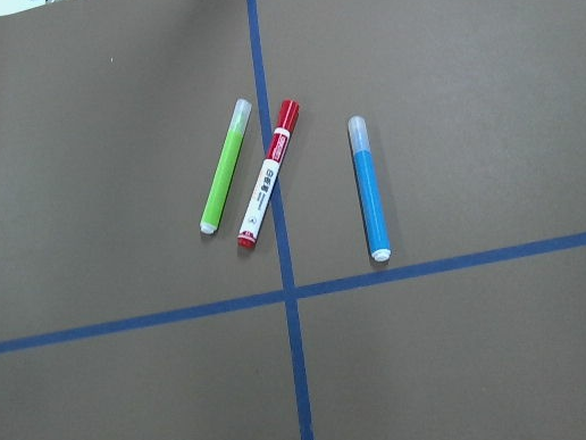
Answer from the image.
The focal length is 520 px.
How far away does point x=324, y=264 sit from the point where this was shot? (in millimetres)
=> 439 mm
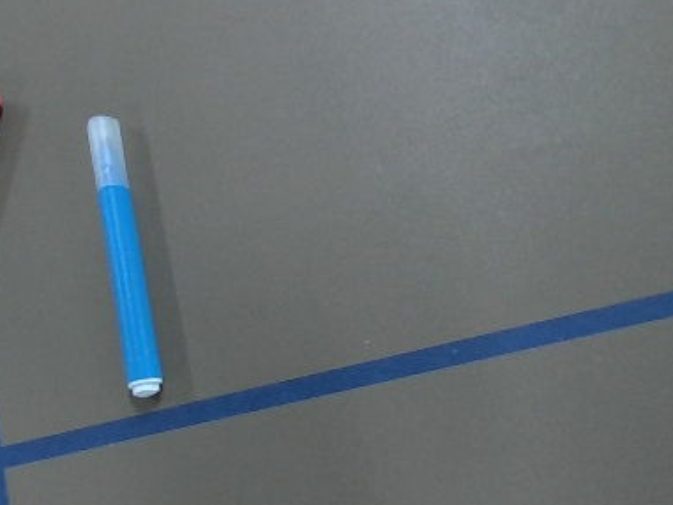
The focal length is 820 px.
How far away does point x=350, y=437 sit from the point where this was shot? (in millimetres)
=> 343 mm
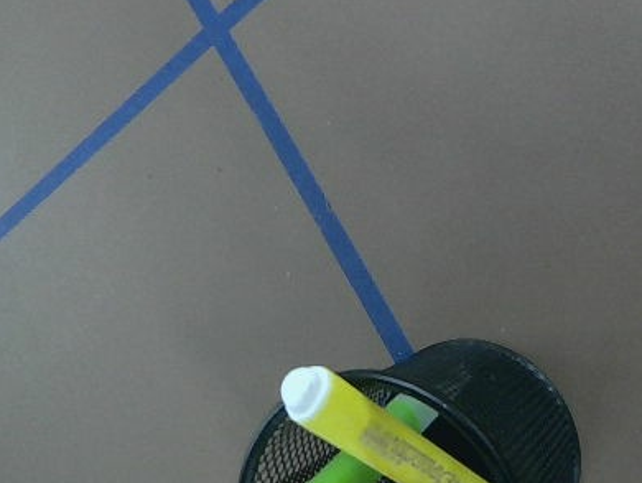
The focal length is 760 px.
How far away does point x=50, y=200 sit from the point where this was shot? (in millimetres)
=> 405 mm
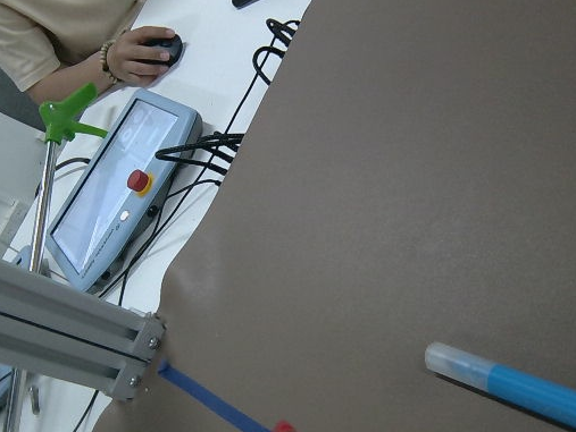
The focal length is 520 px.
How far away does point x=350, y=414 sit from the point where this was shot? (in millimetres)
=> 302 mm
